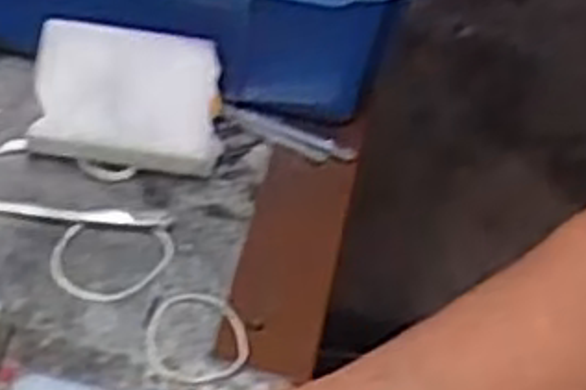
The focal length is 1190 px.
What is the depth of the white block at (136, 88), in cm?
53.1
